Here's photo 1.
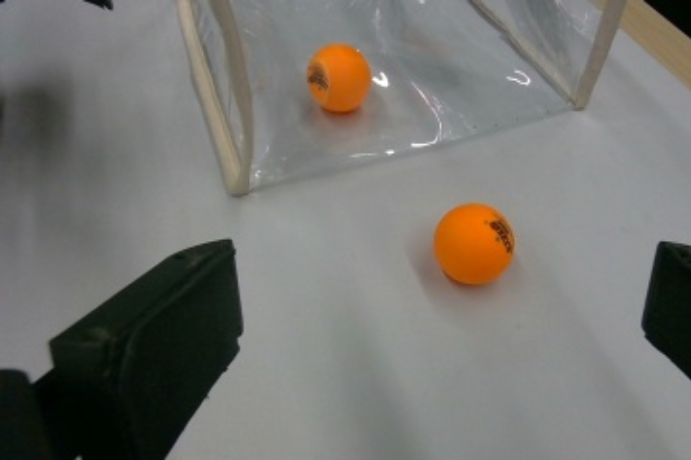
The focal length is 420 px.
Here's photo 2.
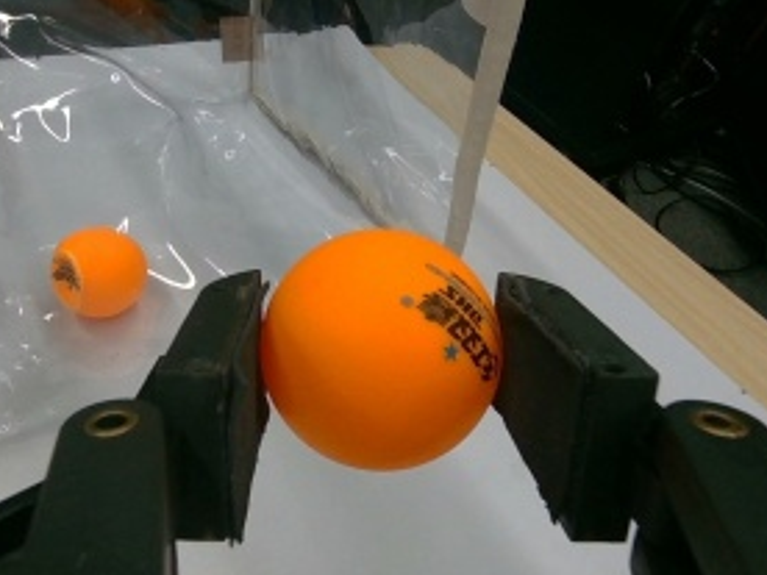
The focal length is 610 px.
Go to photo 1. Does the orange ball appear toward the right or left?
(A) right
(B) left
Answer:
A
